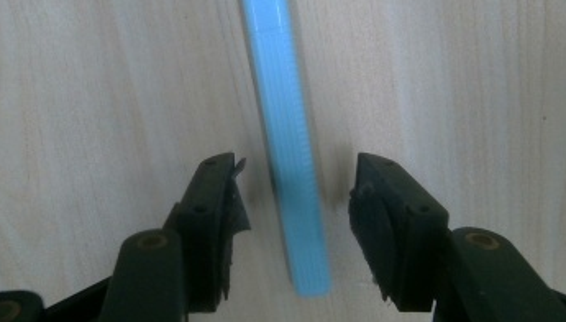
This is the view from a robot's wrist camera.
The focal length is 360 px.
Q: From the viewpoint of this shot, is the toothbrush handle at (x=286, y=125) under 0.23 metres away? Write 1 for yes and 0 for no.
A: 1
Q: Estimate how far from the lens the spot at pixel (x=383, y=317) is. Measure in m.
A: 0.139 metres.
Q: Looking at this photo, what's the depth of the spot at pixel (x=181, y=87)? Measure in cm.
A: 11.5 centimetres.
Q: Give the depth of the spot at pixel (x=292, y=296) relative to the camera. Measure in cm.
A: 13.5 centimetres.
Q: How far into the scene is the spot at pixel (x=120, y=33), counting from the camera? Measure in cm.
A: 10.9 centimetres.
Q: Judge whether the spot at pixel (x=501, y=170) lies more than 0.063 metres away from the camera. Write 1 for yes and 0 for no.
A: 1
